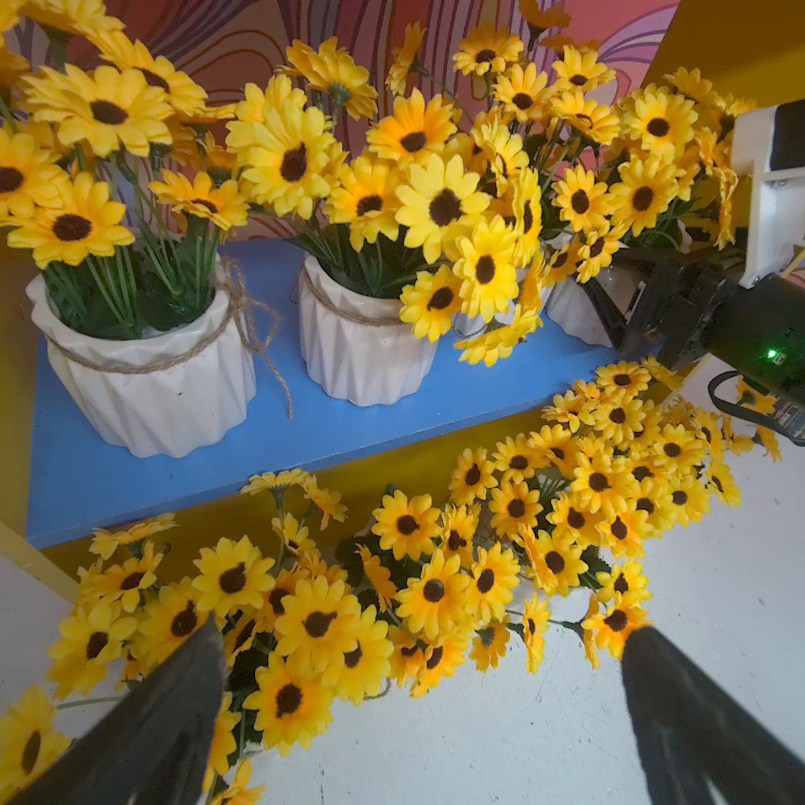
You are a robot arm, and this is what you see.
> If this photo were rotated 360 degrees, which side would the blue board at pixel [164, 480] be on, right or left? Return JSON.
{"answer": "left"}
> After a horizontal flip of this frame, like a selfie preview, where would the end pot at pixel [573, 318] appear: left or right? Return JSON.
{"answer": "left"}
